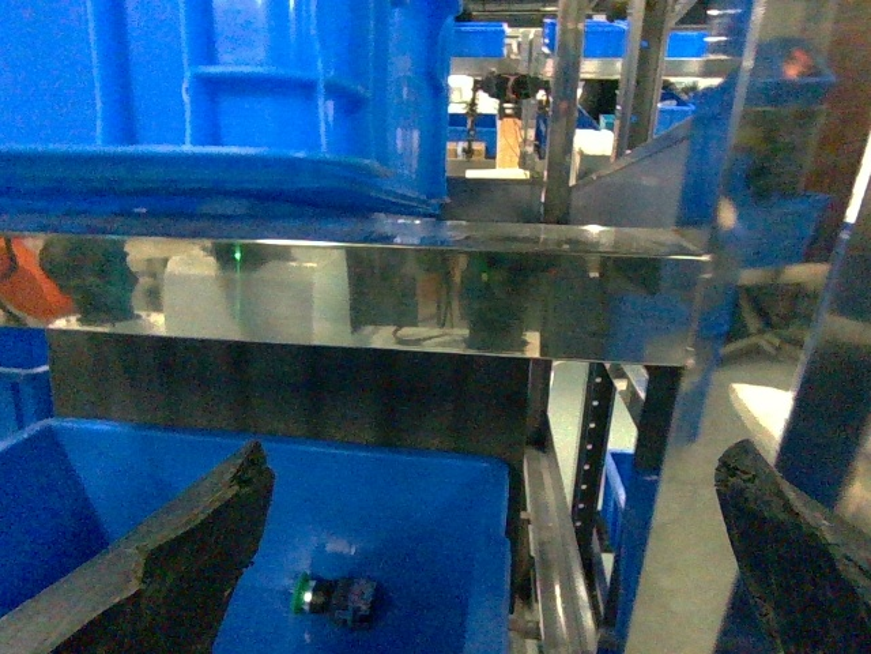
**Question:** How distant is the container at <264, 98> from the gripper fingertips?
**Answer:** Around 133 mm to the container at <264, 98>.

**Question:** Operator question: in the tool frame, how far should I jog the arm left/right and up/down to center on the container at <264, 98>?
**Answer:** It's 66 mm to the left and 50 mm up.

